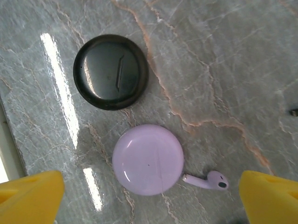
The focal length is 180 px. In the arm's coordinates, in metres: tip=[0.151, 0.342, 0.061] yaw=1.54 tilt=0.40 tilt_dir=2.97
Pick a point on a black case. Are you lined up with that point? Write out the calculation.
Black case: pixel (111, 71)
Going straight down, the gripper lands at: (149, 161)
Gap right in the picture ~ -0.023 m
Gap up in the picture ~ 0.058 m
Picture right, in the arm's axes = (cos(yaw), sin(yaw)) = (cos(1.54), sin(1.54)) = (0.031, 1.000)
Picture up, in the arm's axes = (-sin(yaw), cos(yaw)) = (-1.000, 0.031)
Move = gap right * picture right + gap up * picture up = -0.023 * (0.031, 1.000) + 0.058 * (-1.000, 0.031) = (-0.059, -0.021) m
New position = tip + move = (0.151, 0.342) + (-0.059, -0.021) = (0.092, 0.321) m
Distance to move = sqrt((-0.059)**2 + (-0.021)**2) = 0.063 m
Lined up (within 0.02 m)? 0.063 >= 0.02, so no
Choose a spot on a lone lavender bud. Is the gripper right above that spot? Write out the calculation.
Lone lavender bud: pixel (204, 180)
Going straight down, the gripper lands at: (149, 161)
Gap right in the picture ~ 0.045 m
Gap up in the picture ~ -0.023 m
Picture right, in the arm's axes = (cos(yaw), sin(yaw)) = (cos(1.54), sin(1.54)) = (0.031, 1.000)
Picture up, in the arm's axes = (-sin(yaw), cos(yaw)) = (-1.000, 0.031)
Move = gap right * picture right + gap up * picture up = 0.045 * (0.031, 1.000) + (-0.023) * (-1.000, 0.031) = (0.024, 0.044) m
New position = tip + move = (0.151, 0.342) + (0.024, 0.044) = (0.175, 0.386) m
Distance to move = sqrt(0.024**2 + 0.044**2) = 0.050 m
Lined up (within 0.02 m)? 0.050 >= 0.02, so no
